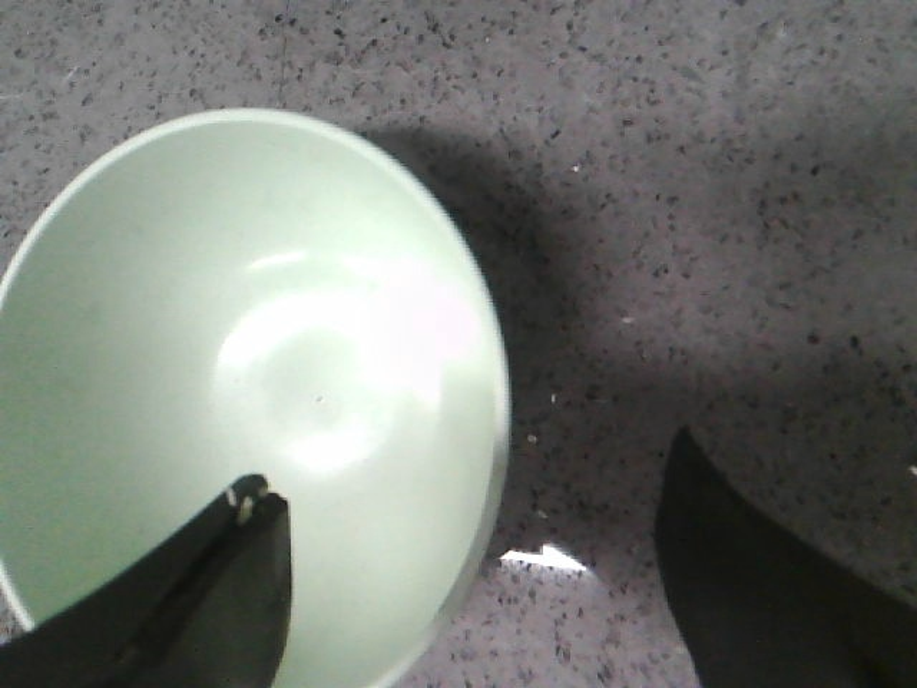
Operator: How far to the left or right of where the gripper is pointing is the green bowl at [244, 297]?
[a] right by 64 mm
[b] left by 64 mm
Robot: [b]
Operator: if the hand moves 200 mm straight ahead, does it still fall short of the green bowl
[a] No
[b] Yes
Robot: [a]
Operator: What's the image-vertical offset of the green bowl from the gripper's line in the wrist camera?
Robot: Up by 7 mm.
